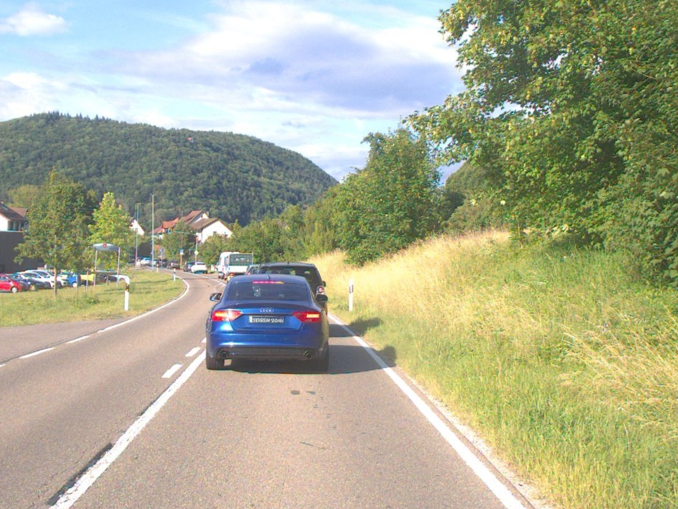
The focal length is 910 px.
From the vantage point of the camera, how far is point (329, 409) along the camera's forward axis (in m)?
9.79

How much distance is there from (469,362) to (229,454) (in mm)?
4807

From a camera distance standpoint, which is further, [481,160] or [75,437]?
[481,160]

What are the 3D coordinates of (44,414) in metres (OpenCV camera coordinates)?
(-2.96, 1.53, 9.05)

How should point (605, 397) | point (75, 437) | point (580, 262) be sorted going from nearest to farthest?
point (75, 437), point (605, 397), point (580, 262)

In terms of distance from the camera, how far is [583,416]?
8352mm

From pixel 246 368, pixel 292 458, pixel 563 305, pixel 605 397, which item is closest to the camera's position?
pixel 292 458

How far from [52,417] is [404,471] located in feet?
12.9

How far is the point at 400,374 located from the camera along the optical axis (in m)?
13.3

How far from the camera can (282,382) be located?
12016mm

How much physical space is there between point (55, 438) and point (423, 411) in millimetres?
3888

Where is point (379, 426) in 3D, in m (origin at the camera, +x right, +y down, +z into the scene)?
(0.39, 1.58, 8.77)

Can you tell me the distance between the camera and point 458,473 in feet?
22.5

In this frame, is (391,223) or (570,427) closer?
(570,427)

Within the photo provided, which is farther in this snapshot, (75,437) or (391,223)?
(391,223)

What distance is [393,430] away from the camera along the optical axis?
8.68 m

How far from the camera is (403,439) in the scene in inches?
326

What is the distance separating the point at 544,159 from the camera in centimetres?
2133

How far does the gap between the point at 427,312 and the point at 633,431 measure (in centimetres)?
1511

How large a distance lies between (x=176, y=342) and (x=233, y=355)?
580cm

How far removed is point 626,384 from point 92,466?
16.5 ft

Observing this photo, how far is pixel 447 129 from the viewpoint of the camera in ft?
71.8

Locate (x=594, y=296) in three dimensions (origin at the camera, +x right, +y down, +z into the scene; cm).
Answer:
(454, 71, 1637)
